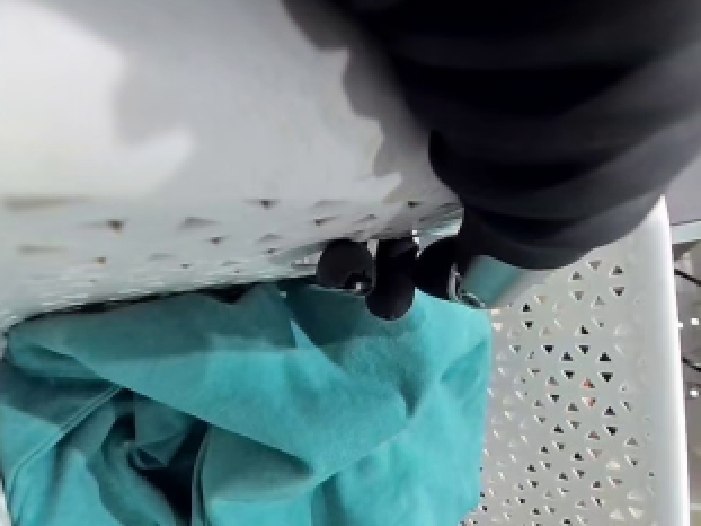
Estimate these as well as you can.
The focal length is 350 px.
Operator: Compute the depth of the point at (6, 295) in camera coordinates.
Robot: 0.086 metres.
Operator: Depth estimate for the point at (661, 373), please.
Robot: 0.154 metres.
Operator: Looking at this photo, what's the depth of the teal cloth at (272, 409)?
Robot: 0.118 metres.
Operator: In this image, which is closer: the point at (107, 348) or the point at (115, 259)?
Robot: The point at (115, 259).
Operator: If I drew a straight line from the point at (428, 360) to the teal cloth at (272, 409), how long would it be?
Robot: 0.060 metres.
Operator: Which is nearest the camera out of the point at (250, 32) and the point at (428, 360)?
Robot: The point at (250, 32).
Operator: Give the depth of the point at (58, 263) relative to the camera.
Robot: 0.073 metres.
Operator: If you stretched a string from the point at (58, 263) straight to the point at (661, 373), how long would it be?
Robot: 0.224 metres.
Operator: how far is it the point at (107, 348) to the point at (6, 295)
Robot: 0.038 metres.
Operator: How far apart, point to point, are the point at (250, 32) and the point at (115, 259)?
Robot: 0.062 metres.
